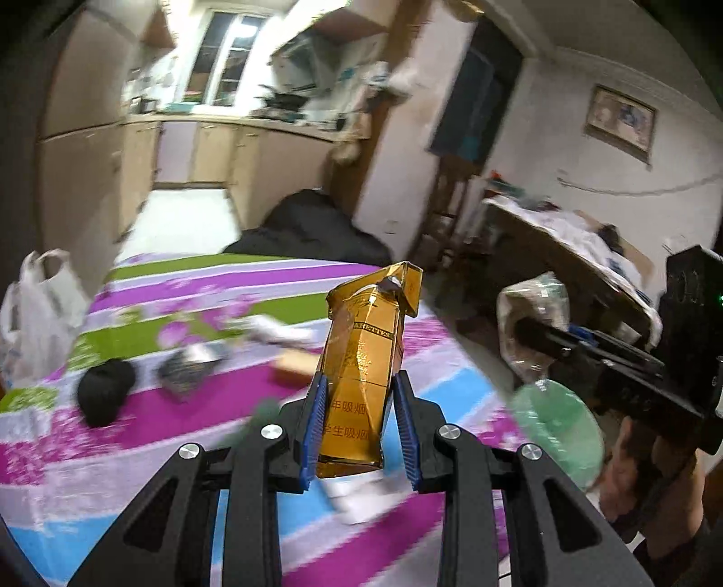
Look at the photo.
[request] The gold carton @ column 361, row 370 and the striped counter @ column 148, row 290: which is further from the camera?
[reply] the striped counter
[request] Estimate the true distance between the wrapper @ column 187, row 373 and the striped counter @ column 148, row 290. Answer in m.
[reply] They're about 0.199 metres apart.
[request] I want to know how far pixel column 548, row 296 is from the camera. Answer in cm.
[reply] Depth: 16.4 centimetres.
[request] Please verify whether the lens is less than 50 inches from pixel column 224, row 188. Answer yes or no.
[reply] No
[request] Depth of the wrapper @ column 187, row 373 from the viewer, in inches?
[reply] It's 9.5 inches away.
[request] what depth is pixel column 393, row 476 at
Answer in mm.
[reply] Looks like 241 millimetres.
